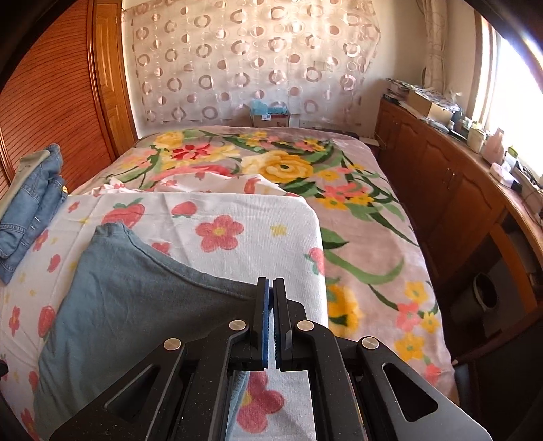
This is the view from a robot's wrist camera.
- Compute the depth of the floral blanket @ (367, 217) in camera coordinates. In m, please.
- 0.640 m
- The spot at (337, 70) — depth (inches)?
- 50.8 in
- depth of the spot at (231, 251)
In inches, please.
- 8.4 in
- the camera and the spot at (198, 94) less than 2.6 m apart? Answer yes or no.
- Yes
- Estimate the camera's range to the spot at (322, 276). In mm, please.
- 193 mm
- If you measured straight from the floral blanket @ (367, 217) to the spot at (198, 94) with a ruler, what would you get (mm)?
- 1801 mm
